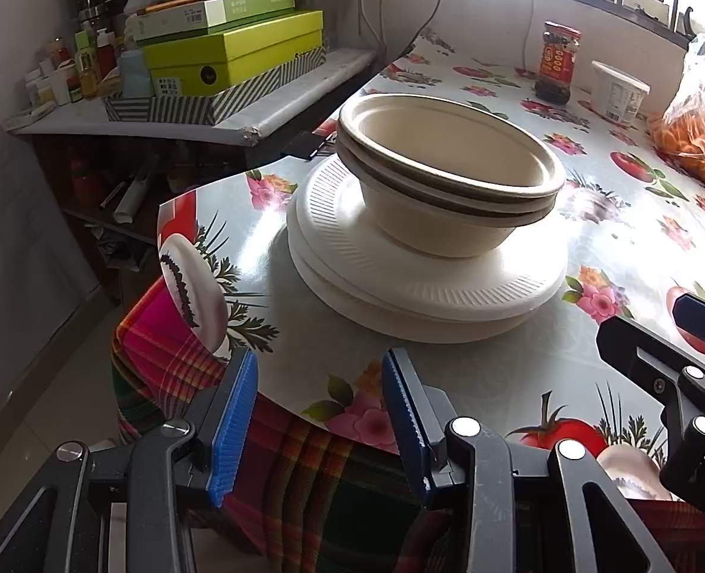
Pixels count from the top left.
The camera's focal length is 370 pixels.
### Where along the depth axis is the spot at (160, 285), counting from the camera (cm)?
About 21.0 cm

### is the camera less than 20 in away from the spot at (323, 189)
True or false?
True

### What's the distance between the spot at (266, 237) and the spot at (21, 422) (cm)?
About 115.2 cm

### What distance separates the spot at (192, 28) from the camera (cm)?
About 34.3 cm

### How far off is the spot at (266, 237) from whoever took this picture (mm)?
About 227 mm

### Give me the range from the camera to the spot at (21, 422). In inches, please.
About 28.1 in

